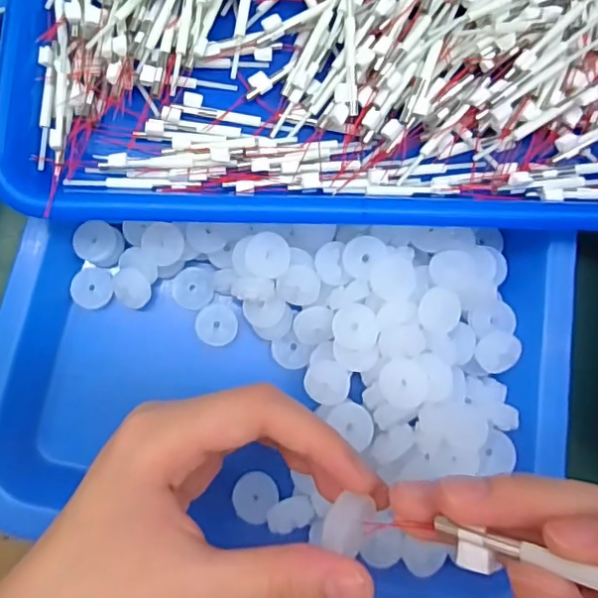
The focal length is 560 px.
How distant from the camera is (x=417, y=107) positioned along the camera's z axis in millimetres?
251

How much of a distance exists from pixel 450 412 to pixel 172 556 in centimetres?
14.6

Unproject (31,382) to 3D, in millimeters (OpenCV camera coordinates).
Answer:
(-131, 39, 269)

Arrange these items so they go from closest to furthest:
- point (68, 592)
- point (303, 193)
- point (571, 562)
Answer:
point (571, 562), point (68, 592), point (303, 193)

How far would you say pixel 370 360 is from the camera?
0.890ft

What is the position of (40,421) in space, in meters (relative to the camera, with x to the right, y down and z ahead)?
(-0.129, 0.059, 0.277)

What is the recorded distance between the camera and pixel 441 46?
0.829 ft

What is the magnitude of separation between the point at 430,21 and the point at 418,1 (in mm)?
11

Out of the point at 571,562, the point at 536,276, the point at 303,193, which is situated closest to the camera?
the point at 571,562

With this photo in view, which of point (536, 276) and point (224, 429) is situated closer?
point (224, 429)

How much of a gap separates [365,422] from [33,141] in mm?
202

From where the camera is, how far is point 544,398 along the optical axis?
274 mm

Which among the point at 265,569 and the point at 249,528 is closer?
the point at 265,569

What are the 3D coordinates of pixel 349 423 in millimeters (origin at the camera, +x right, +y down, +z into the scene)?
(21, 55, 274)

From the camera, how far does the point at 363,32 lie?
0.806 ft

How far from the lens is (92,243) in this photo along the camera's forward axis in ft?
0.891

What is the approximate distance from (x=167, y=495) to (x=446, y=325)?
0.496ft

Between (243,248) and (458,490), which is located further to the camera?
(243,248)

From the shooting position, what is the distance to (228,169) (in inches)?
9.88

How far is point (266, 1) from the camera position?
0.259 m

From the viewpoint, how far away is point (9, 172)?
0.750ft

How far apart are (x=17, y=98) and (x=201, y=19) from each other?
0.093 m

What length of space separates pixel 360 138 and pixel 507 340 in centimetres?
11.9
